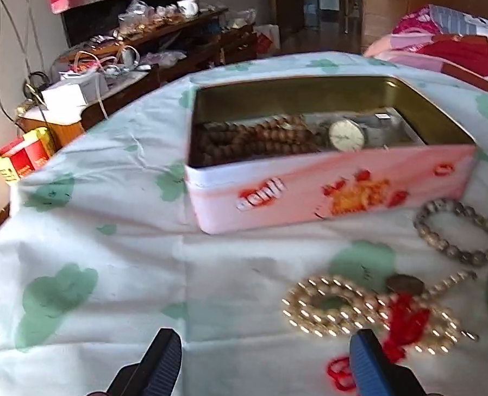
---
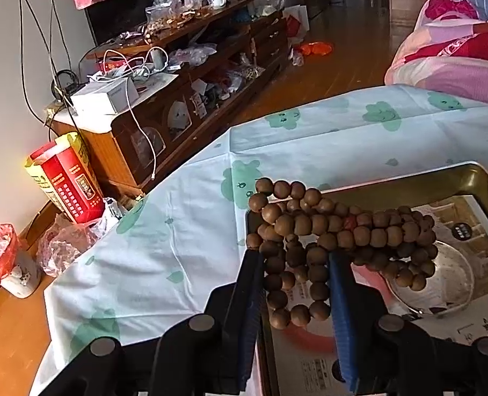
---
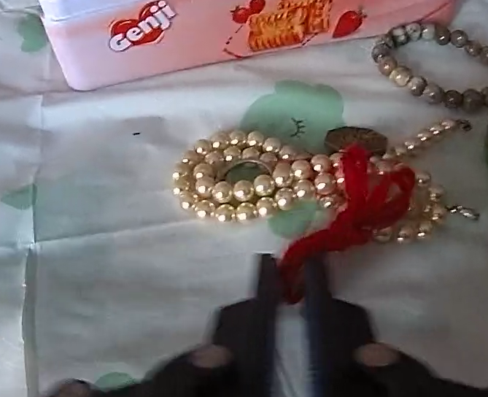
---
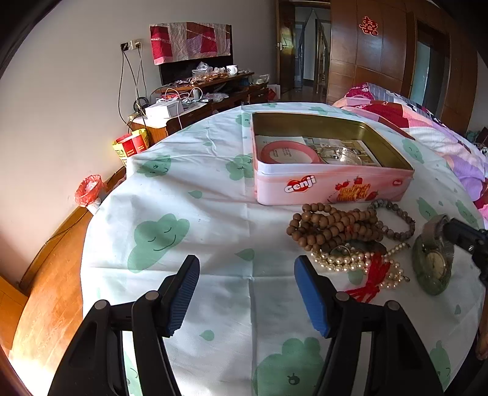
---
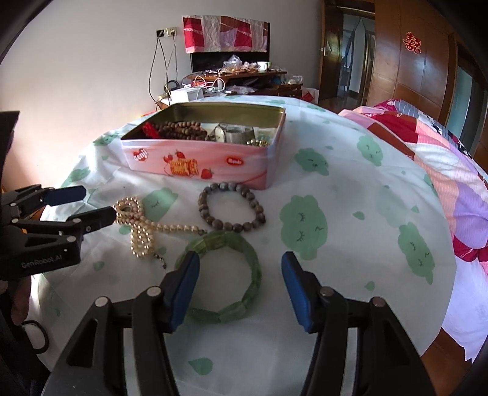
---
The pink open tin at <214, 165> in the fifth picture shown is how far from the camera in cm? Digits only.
18

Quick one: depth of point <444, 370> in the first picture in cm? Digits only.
12

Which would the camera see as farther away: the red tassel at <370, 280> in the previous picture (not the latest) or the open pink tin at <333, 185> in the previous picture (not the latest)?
open pink tin

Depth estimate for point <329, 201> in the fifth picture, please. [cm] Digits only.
17

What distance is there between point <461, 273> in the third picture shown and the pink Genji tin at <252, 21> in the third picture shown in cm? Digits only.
13

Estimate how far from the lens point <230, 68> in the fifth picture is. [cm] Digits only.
121

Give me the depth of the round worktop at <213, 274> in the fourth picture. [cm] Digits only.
13

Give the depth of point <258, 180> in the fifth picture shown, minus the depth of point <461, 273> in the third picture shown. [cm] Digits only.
5

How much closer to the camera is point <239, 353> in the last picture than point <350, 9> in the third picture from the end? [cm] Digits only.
10

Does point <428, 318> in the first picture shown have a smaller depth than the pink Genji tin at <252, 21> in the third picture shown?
Yes

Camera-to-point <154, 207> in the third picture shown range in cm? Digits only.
15

